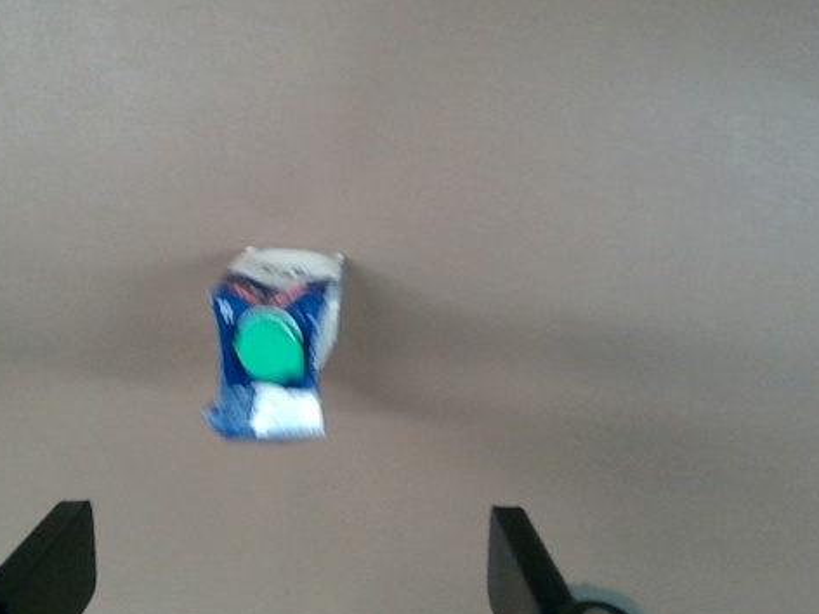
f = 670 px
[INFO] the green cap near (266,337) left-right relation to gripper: left
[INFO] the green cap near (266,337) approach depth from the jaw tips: 0.166 m
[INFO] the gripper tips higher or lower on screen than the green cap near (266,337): lower
